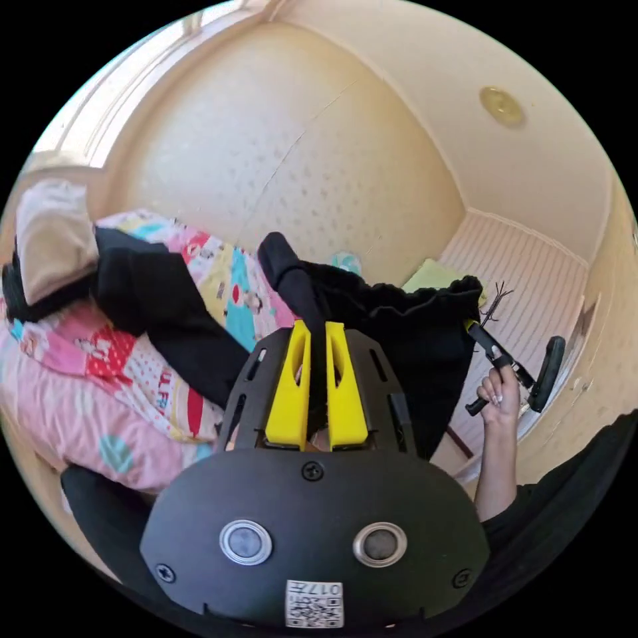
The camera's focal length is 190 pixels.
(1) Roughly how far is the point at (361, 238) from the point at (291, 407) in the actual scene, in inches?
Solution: From the point at (361, 238) to the point at (291, 407) it is 77.5 in.
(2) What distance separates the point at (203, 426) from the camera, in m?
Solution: Along the camera's viewing axis, the point at (203, 426) is 0.266 m out.
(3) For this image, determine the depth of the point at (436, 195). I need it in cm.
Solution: The z-distance from the camera to the point at (436, 195) is 167.0 cm.
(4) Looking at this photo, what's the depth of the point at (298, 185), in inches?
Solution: The camera is separated from the point at (298, 185) by 49.4 in.
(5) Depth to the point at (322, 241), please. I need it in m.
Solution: The distance from the camera to the point at (322, 241) is 1.646 m.
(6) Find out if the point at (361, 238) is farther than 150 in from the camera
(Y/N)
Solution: N
